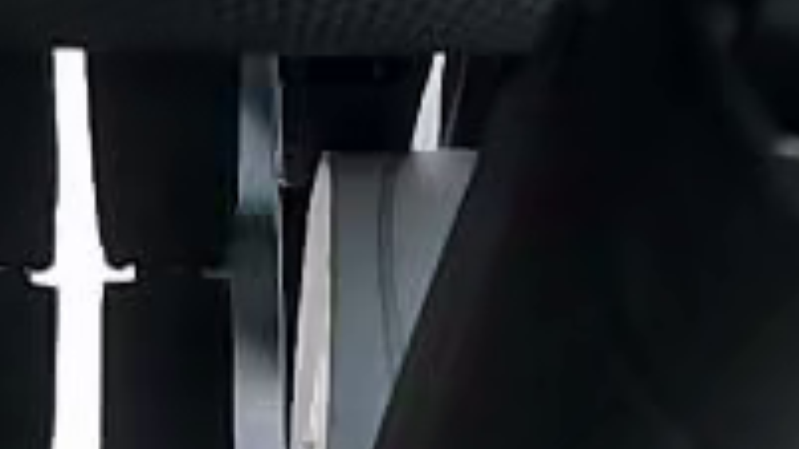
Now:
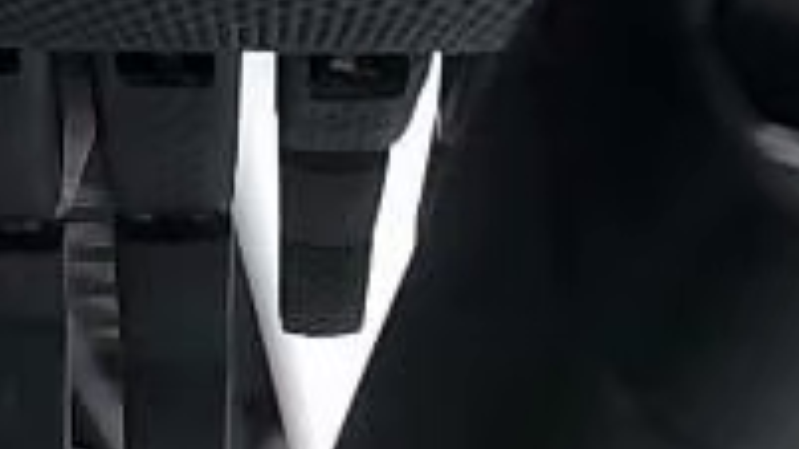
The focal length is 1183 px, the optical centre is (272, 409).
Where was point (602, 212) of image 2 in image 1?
on the gripper
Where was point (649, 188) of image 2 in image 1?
on the gripper
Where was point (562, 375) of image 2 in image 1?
on the gripper
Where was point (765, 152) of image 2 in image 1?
on the gripper
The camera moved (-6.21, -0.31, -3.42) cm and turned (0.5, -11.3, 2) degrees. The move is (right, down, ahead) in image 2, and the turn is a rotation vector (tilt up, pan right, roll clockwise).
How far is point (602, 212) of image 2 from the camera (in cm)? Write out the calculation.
Match in image 1: it moves with the camera, so can't triangulate
Estimated depth ≈ 4.9 cm
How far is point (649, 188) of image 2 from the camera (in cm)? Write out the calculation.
Match in image 1: it moves with the camera, so can't triangulate
Estimated depth ≈ 4.7 cm
